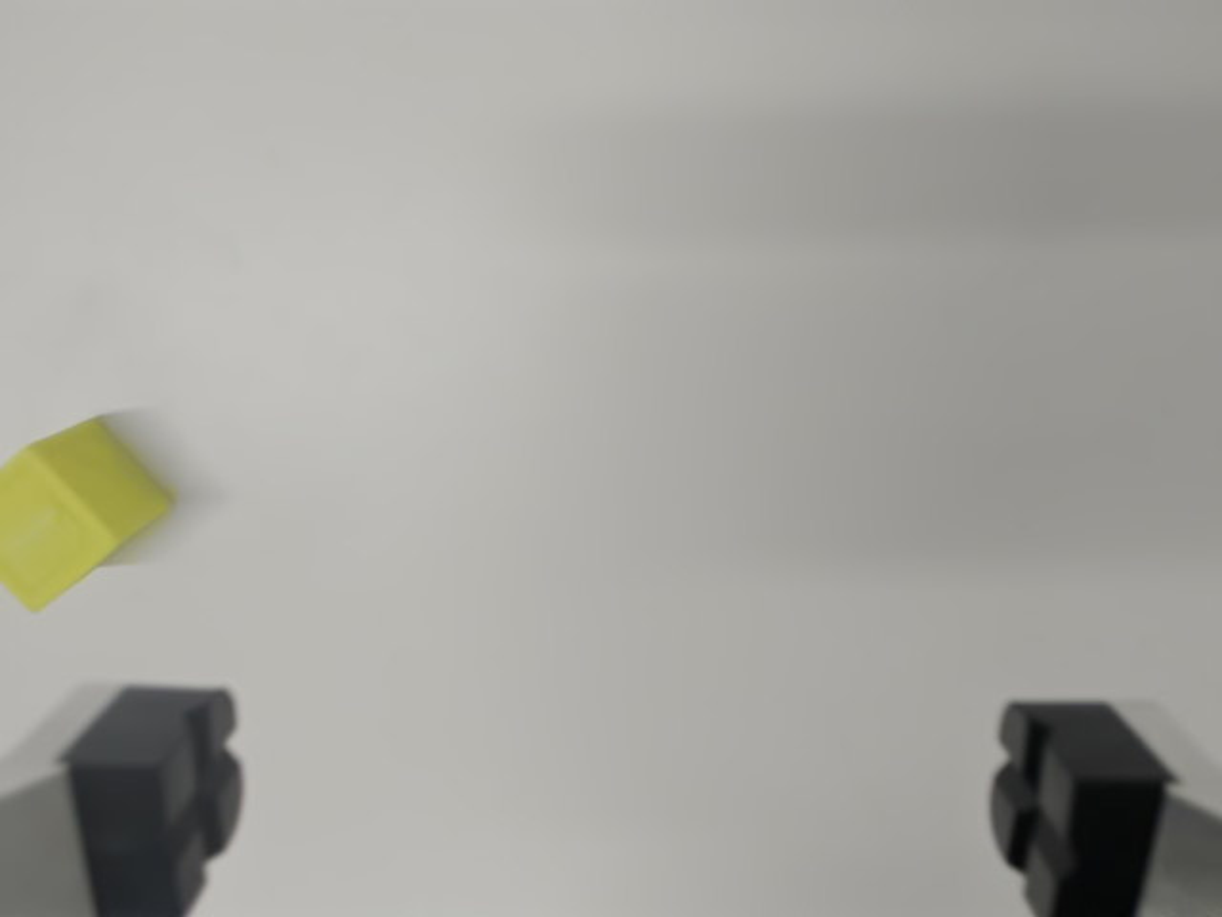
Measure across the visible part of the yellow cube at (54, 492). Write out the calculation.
Actual size ≈ 5.6 cm
Endpoints: (24, 450), (106, 563)
Size in pixels = √((106 − 24)² + (563 − 450)²) = 140 px
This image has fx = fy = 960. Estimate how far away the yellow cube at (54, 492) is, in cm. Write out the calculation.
Depth = focal length × actual size / size in pixels = 960 × 5.6 / 140 = 38.4 cm
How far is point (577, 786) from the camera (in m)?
0.49
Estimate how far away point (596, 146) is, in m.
0.41
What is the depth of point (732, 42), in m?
0.40
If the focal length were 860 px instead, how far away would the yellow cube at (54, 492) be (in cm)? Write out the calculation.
Depth = focal length × actual size / size in pixels = 860 × 5.6 / 140 = 34.4 cm
